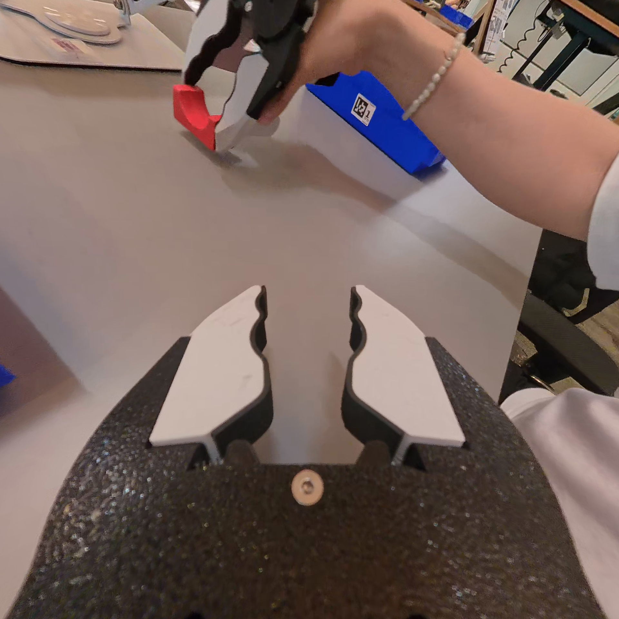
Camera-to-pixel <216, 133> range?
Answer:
approximately 25.1 cm
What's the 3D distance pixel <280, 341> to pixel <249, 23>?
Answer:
approximately 28.7 cm
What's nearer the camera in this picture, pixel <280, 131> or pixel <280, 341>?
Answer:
pixel <280, 341>
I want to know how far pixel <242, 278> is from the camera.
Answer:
approximately 21.7 cm
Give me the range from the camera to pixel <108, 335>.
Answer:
approximately 16.1 cm
